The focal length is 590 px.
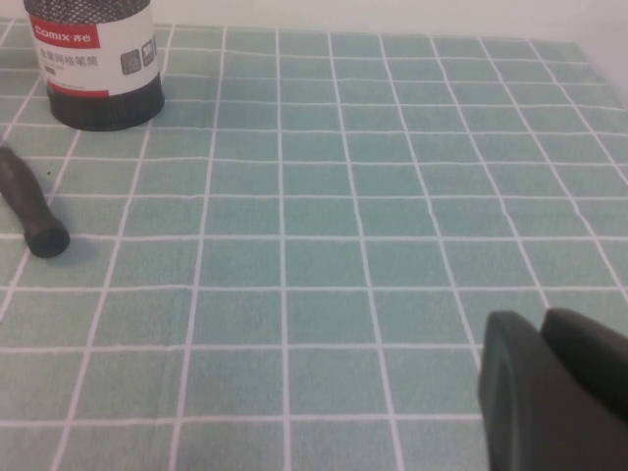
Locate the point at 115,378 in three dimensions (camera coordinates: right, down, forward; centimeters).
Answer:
(-9.1, 6.6, 28.5)

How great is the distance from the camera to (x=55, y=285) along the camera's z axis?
32.5 cm

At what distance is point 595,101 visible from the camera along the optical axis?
57.4cm

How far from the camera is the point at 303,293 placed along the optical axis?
34.0 cm

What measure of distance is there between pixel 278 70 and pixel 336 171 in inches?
6.67

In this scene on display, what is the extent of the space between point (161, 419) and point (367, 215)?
0.196 metres

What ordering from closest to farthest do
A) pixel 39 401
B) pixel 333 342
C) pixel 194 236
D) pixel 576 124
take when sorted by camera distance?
pixel 39 401 < pixel 333 342 < pixel 194 236 < pixel 576 124

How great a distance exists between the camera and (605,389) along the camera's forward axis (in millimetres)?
87

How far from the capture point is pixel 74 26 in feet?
1.290

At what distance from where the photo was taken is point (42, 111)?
1.506 feet

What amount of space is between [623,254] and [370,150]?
0.634 feet

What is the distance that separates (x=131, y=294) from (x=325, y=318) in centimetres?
10.7

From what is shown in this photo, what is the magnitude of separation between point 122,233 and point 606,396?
32.0cm

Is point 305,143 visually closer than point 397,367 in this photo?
No

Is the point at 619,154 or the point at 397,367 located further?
the point at 619,154

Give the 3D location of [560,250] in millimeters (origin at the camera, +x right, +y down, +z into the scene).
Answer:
(171, 6, 398)

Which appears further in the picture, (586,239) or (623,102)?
(623,102)

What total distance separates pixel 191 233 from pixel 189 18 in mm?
341

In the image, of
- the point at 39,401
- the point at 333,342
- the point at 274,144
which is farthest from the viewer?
the point at 274,144

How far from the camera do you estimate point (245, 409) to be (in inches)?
11.03

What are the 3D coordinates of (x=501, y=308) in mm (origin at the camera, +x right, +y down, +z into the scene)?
(116, 40, 351)

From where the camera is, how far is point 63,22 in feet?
1.282

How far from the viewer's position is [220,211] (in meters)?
0.389
